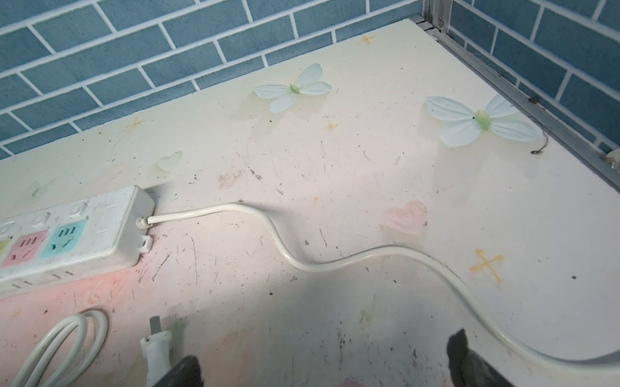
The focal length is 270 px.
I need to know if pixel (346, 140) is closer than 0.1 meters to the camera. No
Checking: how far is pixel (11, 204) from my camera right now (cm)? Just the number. 39.2
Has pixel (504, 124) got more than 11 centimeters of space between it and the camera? Yes
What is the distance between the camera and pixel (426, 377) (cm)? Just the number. 15.8
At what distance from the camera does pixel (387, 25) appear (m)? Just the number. 0.446
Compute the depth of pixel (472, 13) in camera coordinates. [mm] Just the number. 414
